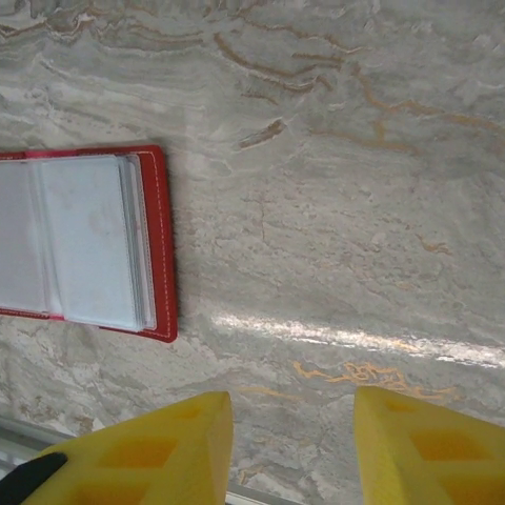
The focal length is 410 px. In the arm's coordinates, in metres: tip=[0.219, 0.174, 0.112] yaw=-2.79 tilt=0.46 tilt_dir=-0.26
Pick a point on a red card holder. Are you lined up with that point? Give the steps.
Red card holder: at (150, 155)
Spot straight below the gripper: (376, 293)
Gap right in the image ≈ -0.110 m
Gap up in the image ≈ 0.064 m
Image right, in the arm's axes = (cos(yaw), sin(yaw)) = (cos(-2.79), sin(-2.79)) = (-0.939, -0.344)
Image up, in the arm's axes = (-sin(yaw), cos(yaw)) = (0.344, -0.939)
Move = gap right · image right + gap up · image up = -0.110 · (-0.939, -0.344) + 0.064 · (0.344, -0.939) = (0.125, -0.022) m
Goal = tip + move = (0.219, 0.174) + (0.125, -0.022) = (0.344, 0.152) m
Length of the move = √(0.125² + (-0.022)²) = 0.127 m
Lined up (within 0.02 m)? 0.127 ≥ 0.02, so no
